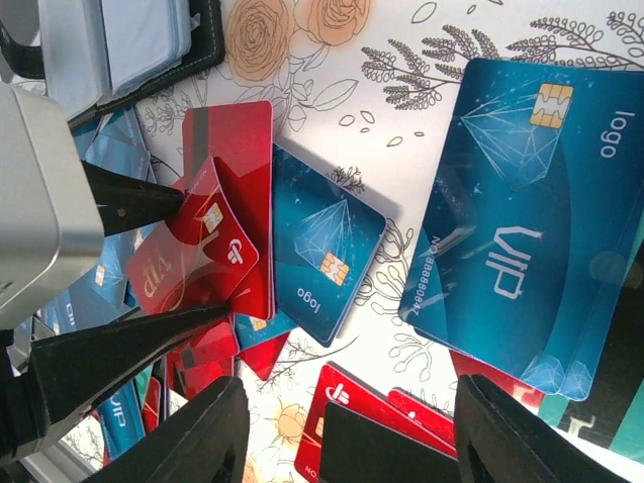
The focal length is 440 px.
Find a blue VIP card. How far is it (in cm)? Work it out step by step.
Position in the image: (544, 220)
Edges: (489, 365), (576, 67)
Apparent size = sqrt((576 - 489)**2 + (365 - 67)**2) = 310 px
Real size ~ 8.6 cm
Depth = focal length * real size / apparent size = 440 * 8.6 / 310 = 12.2 cm
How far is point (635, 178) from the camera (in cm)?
10.6
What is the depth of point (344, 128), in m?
0.156
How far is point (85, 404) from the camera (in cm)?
13.4
